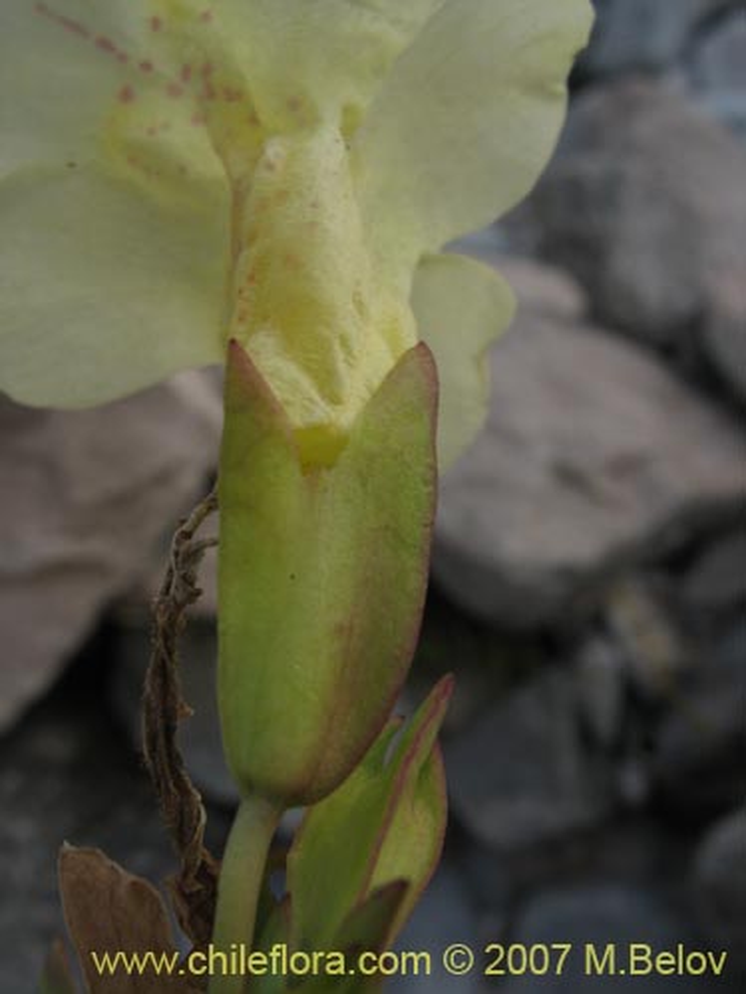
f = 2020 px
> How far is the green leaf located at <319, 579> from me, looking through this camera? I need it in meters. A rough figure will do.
Approximately 0.08 metres.
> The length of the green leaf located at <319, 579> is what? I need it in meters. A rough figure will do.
Approximately 0.02 metres.
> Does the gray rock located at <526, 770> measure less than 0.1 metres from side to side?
Yes.
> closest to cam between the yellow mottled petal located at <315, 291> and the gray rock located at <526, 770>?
The yellow mottled petal.
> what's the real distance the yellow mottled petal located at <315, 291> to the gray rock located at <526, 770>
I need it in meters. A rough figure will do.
Approximately 0.41 metres.
